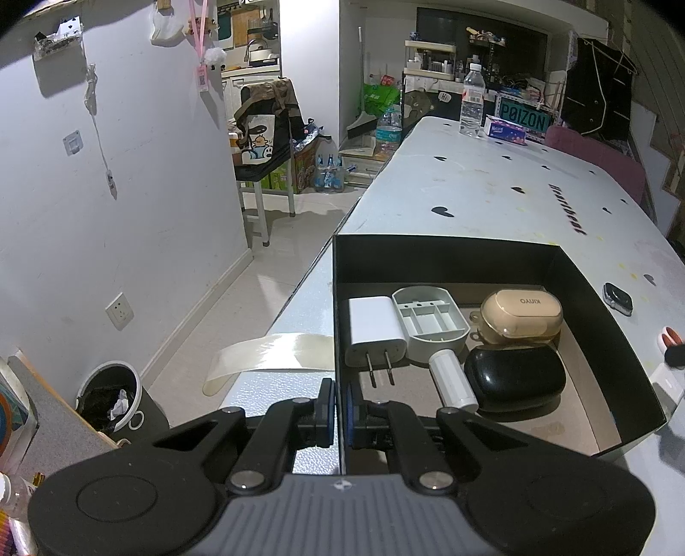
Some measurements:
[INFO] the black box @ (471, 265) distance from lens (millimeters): 239
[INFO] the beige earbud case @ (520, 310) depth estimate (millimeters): 208
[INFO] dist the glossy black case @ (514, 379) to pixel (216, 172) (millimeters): 1233
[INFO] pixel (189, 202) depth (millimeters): 1003
